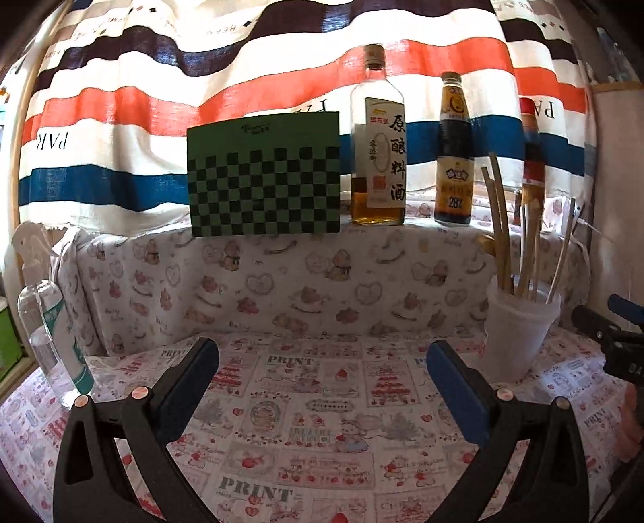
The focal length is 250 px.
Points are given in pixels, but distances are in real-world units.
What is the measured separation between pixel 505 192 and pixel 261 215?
453mm

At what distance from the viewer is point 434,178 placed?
332 mm

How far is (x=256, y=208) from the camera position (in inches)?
10.00

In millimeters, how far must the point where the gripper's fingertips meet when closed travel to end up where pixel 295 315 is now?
190

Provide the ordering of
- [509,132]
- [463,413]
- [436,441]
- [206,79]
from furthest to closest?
[206,79] → [509,132] → [436,441] → [463,413]

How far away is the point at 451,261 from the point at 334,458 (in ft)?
0.87

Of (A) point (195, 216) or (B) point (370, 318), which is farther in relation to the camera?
(B) point (370, 318)

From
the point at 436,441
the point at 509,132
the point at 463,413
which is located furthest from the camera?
the point at 509,132

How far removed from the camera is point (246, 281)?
0.29m

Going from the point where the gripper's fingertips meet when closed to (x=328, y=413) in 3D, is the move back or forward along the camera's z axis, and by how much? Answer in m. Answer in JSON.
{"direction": "forward", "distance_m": 0.068}

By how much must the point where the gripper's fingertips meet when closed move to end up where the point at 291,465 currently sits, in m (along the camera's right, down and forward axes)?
(-0.022, 0.115, 0.013)

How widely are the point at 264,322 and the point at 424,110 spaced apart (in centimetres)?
38.1

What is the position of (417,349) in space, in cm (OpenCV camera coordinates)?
(12.5, 10.3, 28.9)

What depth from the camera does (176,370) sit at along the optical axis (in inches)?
3.01

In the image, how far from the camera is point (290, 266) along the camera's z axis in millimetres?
289

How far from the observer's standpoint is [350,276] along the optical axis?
29.4 cm

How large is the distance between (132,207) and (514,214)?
0.66 meters

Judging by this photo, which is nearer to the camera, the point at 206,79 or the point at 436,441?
the point at 436,441

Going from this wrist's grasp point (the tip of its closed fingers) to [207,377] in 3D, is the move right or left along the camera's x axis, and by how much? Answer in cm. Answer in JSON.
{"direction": "left", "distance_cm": 4.8}

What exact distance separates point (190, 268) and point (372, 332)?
25.9 cm

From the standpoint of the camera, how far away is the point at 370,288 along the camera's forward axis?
30.0 cm

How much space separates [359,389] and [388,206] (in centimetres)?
21.3

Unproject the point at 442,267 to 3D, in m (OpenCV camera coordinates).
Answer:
(0.158, -0.001, 0.295)

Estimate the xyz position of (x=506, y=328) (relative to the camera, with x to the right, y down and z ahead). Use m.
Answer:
(0.190, 0.061, 0.195)

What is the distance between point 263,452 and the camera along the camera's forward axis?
0.15 metres

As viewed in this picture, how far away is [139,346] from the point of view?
0.34 m

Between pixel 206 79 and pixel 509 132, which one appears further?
pixel 206 79
